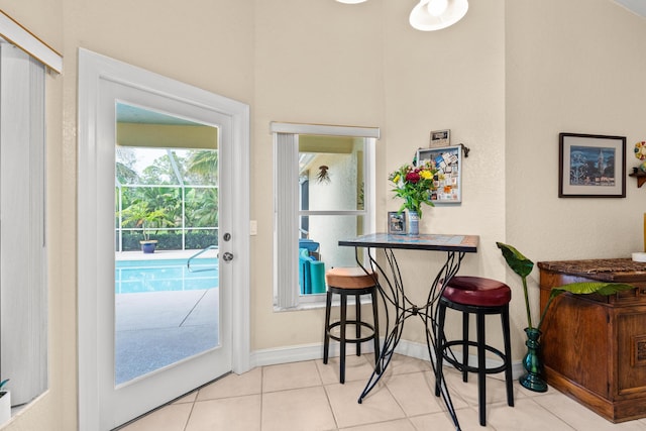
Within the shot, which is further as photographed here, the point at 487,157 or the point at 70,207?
the point at 487,157

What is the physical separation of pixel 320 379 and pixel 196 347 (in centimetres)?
98

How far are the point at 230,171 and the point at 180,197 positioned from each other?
1.43ft

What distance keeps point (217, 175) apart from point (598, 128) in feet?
10.1

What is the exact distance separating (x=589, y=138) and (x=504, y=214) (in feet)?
3.16

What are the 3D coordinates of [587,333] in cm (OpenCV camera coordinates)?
(175, 78, 198)

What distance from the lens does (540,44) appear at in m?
2.32

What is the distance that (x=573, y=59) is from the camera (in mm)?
2367

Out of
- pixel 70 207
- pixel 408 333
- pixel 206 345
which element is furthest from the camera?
pixel 408 333

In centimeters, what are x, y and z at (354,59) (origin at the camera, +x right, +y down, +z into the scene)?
(29, -145, 277)

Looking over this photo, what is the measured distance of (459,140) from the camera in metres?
2.50

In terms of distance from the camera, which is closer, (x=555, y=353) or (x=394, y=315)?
(x=555, y=353)

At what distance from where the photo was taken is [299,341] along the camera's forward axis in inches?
105

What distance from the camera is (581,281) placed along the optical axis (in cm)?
202

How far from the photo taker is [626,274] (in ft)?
6.09

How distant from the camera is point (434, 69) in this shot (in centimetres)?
261

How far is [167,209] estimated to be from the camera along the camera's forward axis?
209 cm

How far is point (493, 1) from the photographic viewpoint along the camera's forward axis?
229 centimetres

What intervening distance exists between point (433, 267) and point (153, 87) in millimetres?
2510

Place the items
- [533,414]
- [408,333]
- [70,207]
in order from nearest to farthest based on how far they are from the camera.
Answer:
[70,207], [533,414], [408,333]

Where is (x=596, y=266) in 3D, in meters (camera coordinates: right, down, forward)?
(1.91, 0.36, 2.09)

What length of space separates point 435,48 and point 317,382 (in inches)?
115

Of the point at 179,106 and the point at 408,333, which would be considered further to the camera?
the point at 408,333
